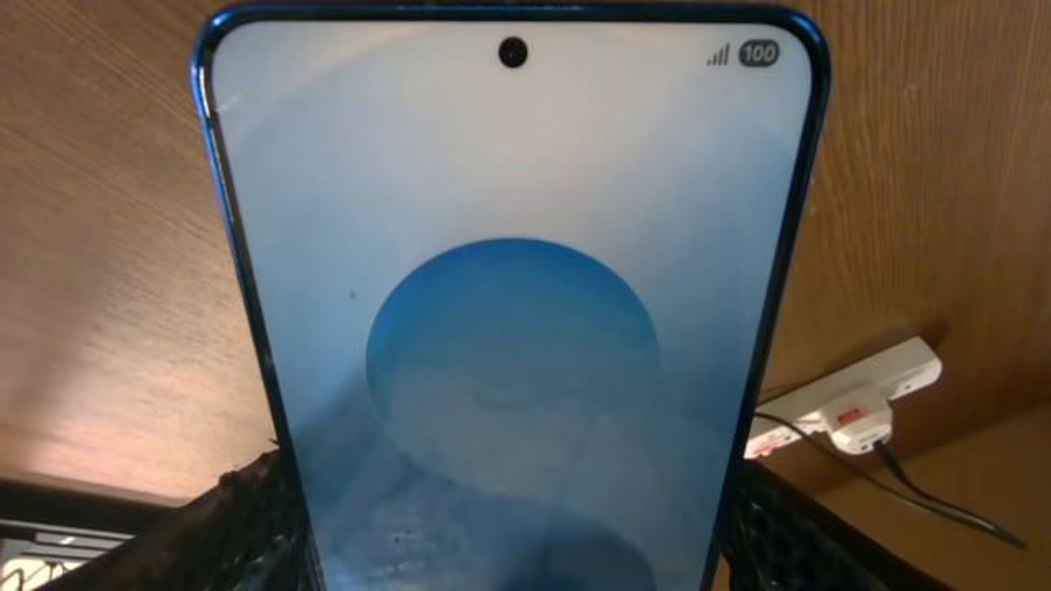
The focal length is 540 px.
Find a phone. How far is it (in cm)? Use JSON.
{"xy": [513, 171], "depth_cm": 6.7}
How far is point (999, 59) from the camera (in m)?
0.245
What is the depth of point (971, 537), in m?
0.683
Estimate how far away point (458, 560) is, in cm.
9.5
